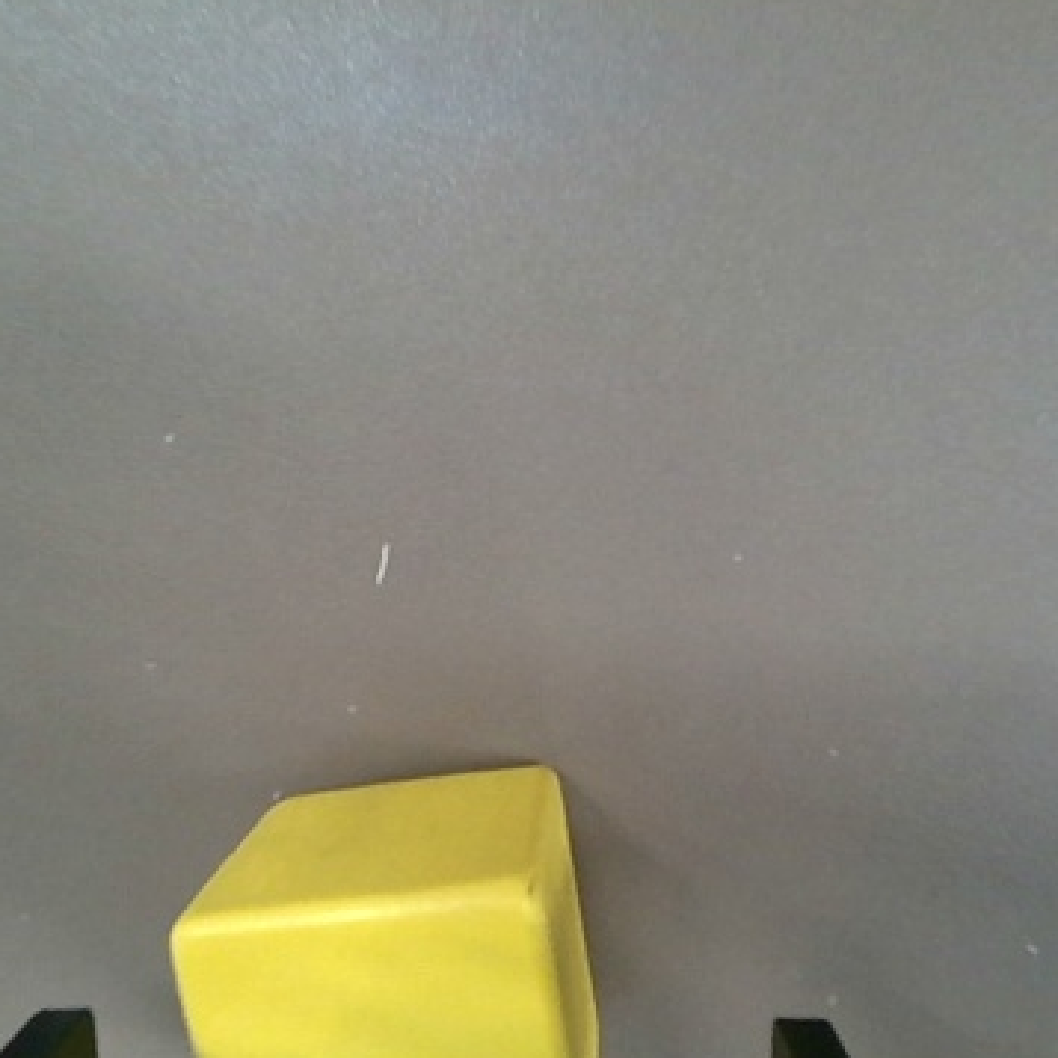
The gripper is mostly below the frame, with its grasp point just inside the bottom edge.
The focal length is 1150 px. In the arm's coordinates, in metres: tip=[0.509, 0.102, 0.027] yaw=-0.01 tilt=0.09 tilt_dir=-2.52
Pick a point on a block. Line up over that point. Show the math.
Block: at (401, 1009)
Spot straight below the gripper: (444, 1047)
Offset right in the image ≈ -0.003 m
Offset up in the image ≈ 0.016 m
Image right, in the arm's axes = (cos(yaw), sin(yaw)) = (cos(-0.01), sin(-0.01)) = (1.000, -0.010)
Image up, in the arm's axes = (-sin(yaw), cos(yaw)) = (0.010, 1.000)
Move = offset right * image right + offset up * image up = -0.003 * (1.000, -0.010) + 0.016 * (0.010, 1.000) = (-0.003, 0.016) m
Target = tip + move = (0.509, 0.102) + (-0.003, 0.016) = (0.506, 0.118) m
Length of the move = sqrt((-0.003)^2 + 0.016^2) = 0.016 m
Already lined up (within 0.02 m)? 0.016 < 0.02, so yes
